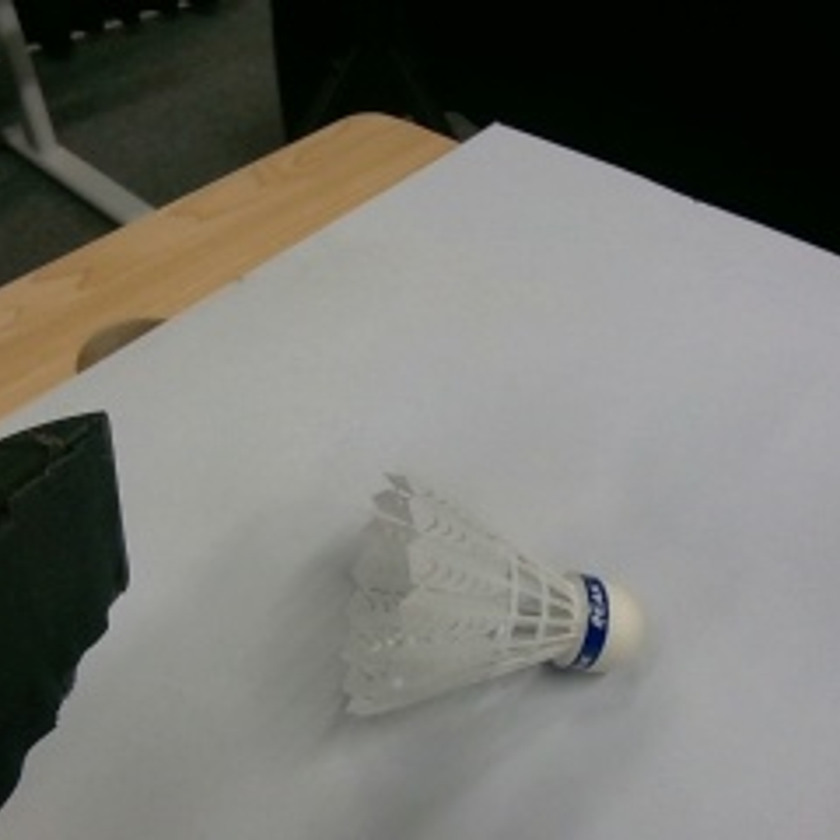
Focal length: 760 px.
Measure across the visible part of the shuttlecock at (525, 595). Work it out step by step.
Physical span ≈ 8.1 cm
Endpoints: (351, 595), (631, 595)
Span in pixels = 631 - 351 = 280 px
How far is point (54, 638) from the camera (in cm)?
7.6
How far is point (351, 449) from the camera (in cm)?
26.9
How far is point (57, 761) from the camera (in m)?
0.19
